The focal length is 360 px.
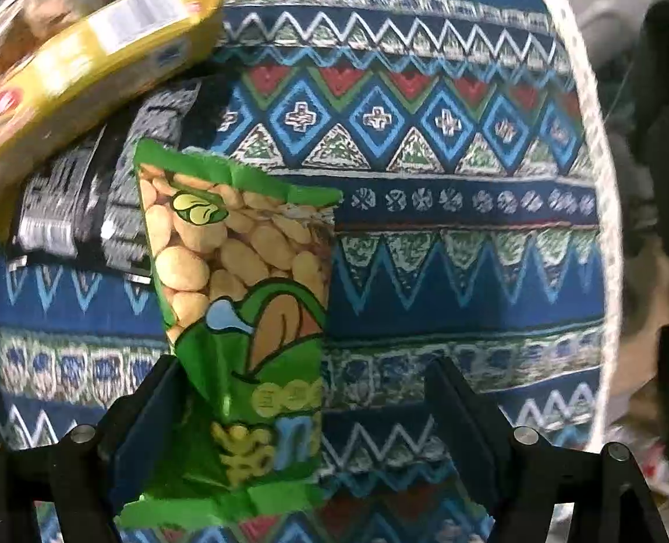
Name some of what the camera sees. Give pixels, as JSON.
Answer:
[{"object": "green peanut pack", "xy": [240, 265]}, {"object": "black pack", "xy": [101, 195]}]

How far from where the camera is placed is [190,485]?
8.8cm

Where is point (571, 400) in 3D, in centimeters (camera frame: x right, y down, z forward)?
(12.7, 6.8, 15.2)

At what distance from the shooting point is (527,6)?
0.168 metres

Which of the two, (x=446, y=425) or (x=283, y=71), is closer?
(x=446, y=425)

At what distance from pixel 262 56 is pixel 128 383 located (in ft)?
0.508

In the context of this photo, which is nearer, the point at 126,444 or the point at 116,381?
the point at 126,444

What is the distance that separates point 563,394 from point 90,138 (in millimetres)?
262

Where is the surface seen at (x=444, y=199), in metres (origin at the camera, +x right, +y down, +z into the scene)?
(0.048, -0.031, 0.150)

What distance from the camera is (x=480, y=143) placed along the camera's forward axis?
15.4 cm

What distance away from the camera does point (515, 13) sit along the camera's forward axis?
0.541ft

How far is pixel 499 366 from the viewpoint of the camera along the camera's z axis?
149mm

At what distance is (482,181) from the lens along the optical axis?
0.501ft

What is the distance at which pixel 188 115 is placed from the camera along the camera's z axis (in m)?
0.134

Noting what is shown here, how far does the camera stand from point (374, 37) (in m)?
0.150

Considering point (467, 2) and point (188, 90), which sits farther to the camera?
point (467, 2)

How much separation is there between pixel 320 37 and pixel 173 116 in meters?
0.079

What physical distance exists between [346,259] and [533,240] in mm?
90
